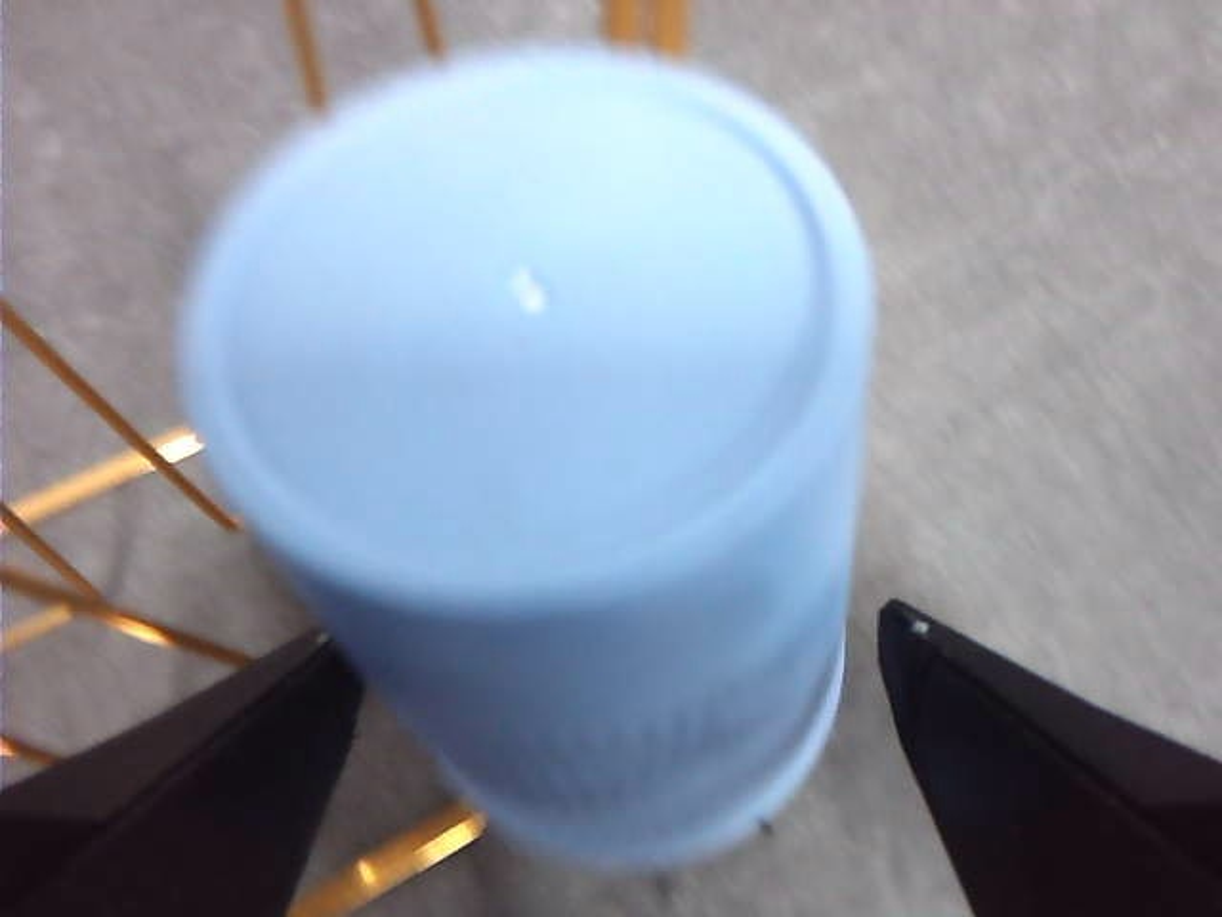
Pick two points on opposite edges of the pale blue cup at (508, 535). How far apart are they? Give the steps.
Physical size ≈ 10.7 cm
Edges: (486, 808), (550, 50)
Apparent size = sqrt((550 - 486)^2 + (808 - 50)^2) = 761 px
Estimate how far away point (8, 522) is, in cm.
23.1
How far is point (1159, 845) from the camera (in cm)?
7.5
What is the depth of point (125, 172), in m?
0.295
